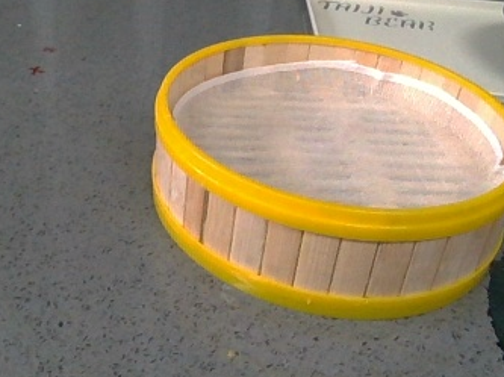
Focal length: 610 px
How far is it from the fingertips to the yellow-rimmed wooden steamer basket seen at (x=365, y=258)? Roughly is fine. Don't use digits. one hundred ninety-eight millimetres
